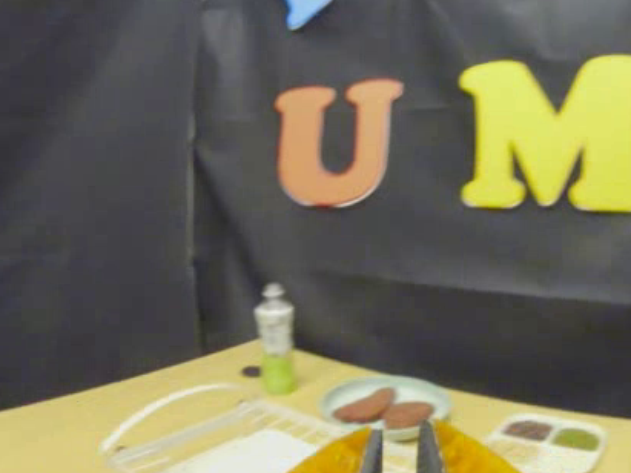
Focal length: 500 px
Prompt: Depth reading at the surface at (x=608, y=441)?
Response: Roughly 55 cm from the viewpoint.

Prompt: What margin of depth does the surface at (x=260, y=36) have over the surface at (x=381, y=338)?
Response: The surface at (x=260, y=36) is farther by 16 cm.

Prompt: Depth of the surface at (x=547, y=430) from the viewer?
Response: I'd estimate 61 cm.

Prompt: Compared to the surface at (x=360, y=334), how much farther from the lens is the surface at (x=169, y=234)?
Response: Depth difference is 18 cm.

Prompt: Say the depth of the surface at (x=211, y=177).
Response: It's about 123 cm away.

